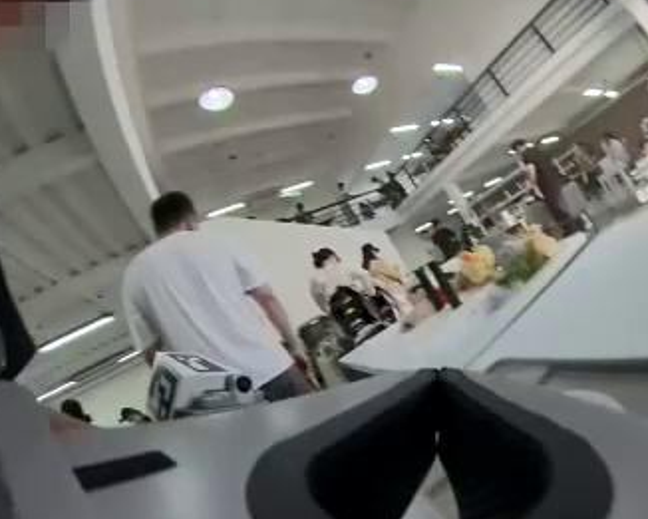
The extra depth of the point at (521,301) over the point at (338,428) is 0.545 meters.
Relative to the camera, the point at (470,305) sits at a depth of 0.896 meters.
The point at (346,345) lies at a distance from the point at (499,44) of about 5.653 meters.
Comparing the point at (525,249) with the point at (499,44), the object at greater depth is the point at (499,44).
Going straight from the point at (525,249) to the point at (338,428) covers 0.981 meters.
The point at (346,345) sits 2.278 meters from the camera.
